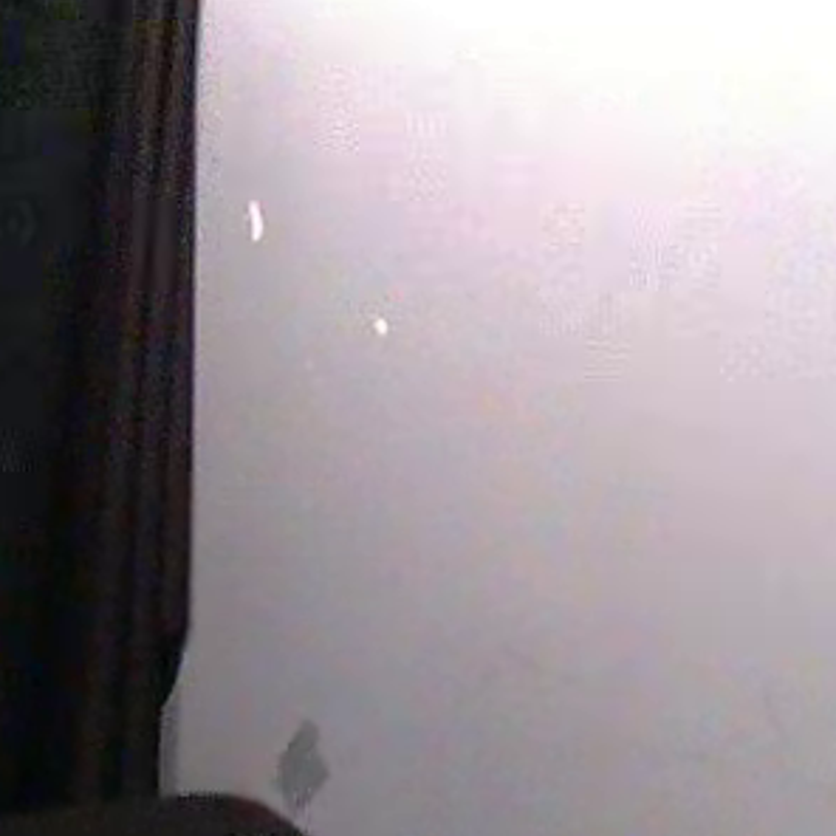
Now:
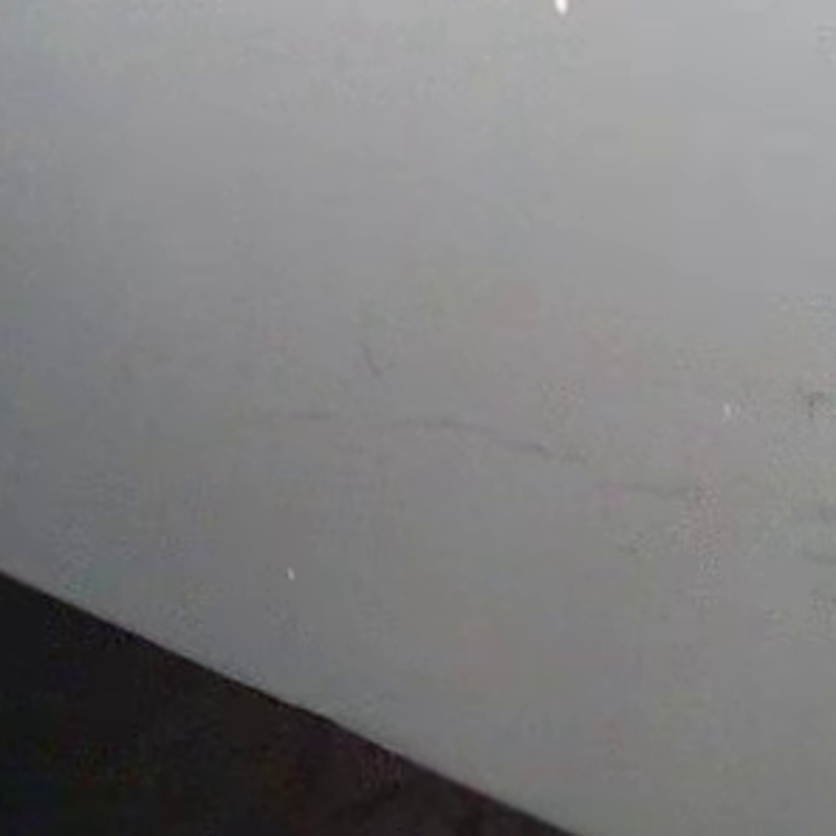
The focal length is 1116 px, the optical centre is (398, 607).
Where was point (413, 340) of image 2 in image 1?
[828, 701]
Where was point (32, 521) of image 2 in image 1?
[362, 802]
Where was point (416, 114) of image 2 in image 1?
out of view
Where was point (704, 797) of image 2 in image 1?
out of view
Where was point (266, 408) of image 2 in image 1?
[642, 740]
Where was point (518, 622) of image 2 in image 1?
out of view
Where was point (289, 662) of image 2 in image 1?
out of view
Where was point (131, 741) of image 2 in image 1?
out of view
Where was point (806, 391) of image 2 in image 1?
out of view
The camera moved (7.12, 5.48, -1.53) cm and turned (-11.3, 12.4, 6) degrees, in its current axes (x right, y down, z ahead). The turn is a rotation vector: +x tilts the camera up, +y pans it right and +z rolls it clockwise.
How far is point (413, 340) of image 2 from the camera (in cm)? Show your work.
Same point in image 1: (828, 701)
Lens distortion: small
Without the rotation = (828, 701) rotated by (11.3, -12.4, -6) degrees = (565, 450)
Disparity in x = 565 - 413 = 152 px
Pixels from centre = 565 - 398 = 167 px
Depth = (focal length · move right - pixels from centre · move ahead) / disparity = (1116 · 7.12 - 167 · (-1.53)) / 152 = (7945.92 - (-255.51)) / 152 = 8201.43 / 152 = 54.0 cm
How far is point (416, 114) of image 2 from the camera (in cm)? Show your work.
Same point in image 1: out of view, so can't triangulate
Depth ≈ 49.8 cm
